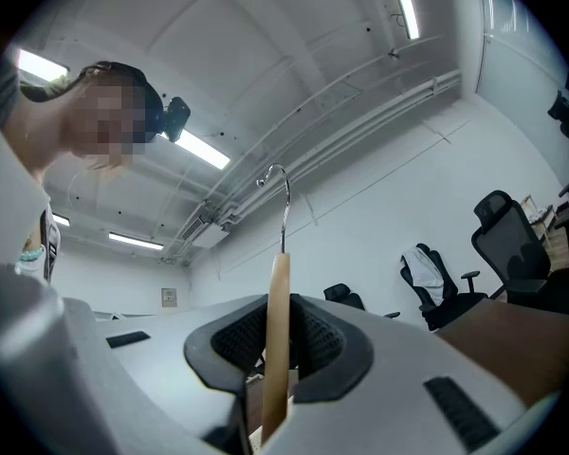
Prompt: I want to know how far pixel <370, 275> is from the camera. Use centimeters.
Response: 156.2 cm

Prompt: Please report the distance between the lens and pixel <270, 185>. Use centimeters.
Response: 212.0 cm

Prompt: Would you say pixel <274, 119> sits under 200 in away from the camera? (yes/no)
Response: Yes

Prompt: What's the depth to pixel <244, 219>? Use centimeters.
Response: 321.8 cm

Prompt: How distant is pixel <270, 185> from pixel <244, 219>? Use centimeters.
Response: 139.0 cm

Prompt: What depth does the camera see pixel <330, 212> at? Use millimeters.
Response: 2090 mm

